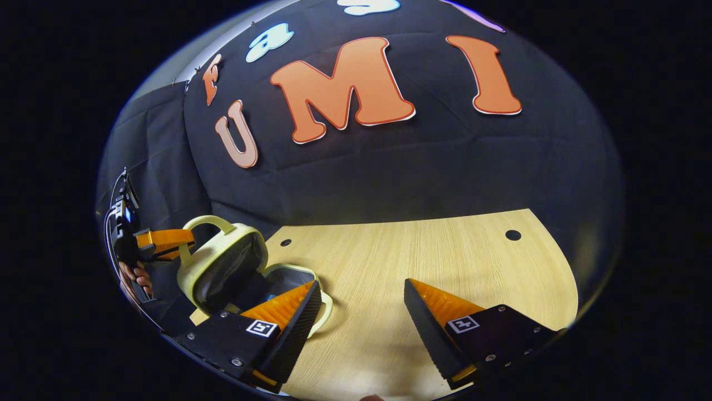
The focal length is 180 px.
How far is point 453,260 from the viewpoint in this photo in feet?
1.23

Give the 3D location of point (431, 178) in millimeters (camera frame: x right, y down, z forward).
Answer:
(203, -86, 446)

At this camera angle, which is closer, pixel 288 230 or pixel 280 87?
pixel 280 87

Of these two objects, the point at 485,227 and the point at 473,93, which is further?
the point at 485,227

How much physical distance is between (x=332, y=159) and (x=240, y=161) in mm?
416

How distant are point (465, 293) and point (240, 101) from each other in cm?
90.4

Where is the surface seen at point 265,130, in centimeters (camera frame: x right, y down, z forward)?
(-29.8, -28.0, 47.6)

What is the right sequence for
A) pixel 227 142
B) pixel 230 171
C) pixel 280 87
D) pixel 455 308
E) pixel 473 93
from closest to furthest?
1. pixel 455 308
2. pixel 473 93
3. pixel 280 87
4. pixel 227 142
5. pixel 230 171

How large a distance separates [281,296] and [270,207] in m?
0.67

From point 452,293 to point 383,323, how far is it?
0.523ft

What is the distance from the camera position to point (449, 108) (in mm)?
314

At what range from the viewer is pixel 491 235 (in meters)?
0.39

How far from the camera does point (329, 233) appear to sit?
0.64 m

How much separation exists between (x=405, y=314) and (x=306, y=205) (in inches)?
20.36

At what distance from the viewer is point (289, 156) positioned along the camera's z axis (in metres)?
0.52

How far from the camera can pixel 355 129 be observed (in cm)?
41.1

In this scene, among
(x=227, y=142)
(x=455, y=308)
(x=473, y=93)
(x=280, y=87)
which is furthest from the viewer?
(x=227, y=142)

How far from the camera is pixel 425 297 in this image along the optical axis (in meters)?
0.11

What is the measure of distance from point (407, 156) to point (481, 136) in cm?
20.9

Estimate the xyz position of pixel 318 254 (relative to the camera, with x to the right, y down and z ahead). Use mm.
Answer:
(-125, 175, 550)

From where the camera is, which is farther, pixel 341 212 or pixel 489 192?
pixel 341 212

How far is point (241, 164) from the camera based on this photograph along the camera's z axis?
59.4cm

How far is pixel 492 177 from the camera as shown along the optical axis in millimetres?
384
